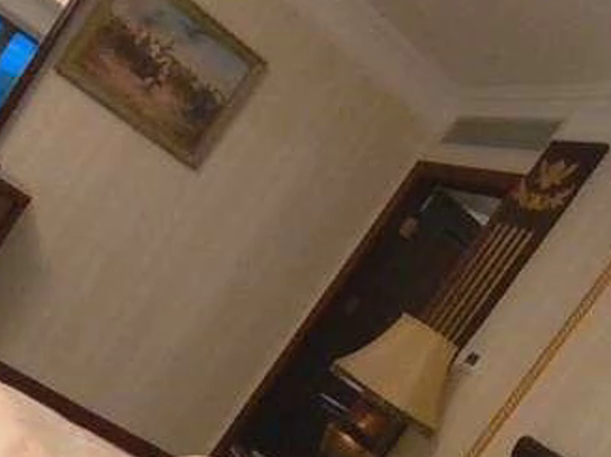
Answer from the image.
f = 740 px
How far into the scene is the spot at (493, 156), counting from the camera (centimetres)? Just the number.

340.7

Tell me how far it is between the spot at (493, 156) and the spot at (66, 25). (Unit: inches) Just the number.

75.1

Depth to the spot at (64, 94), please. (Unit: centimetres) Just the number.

317.1

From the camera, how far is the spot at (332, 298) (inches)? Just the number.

145.6

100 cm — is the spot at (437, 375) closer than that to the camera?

No

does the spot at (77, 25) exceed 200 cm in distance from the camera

Yes

